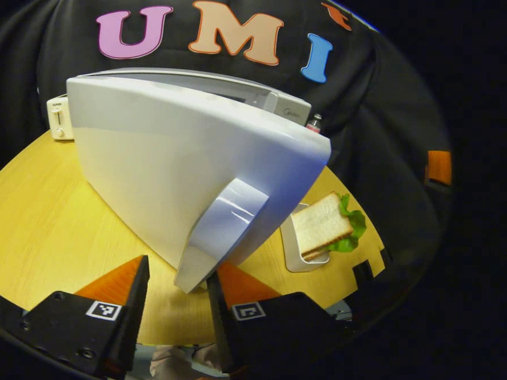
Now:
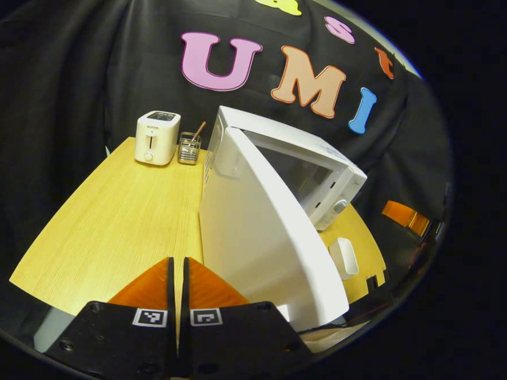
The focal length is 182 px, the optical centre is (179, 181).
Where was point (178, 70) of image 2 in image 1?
[96, 49]
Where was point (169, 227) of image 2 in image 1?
[50, 196]
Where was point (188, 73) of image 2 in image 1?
[104, 49]
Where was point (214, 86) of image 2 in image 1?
[130, 55]
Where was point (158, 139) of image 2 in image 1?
[64, 114]
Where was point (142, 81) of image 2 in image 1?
[65, 68]
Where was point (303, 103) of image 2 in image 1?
[232, 52]
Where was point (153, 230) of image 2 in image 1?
[36, 199]
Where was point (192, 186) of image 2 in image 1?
hidden
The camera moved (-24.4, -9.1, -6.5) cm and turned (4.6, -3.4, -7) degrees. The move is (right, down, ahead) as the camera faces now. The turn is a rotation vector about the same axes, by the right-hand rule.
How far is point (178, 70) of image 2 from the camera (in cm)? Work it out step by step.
In image 1: (96, 49)
Lens distortion: too large to triangulate
Depth ~ 64.4 cm
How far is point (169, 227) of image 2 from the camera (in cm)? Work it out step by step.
In image 1: (50, 196)
Lens distortion: too large to triangulate
Depth ~ 40.6 cm
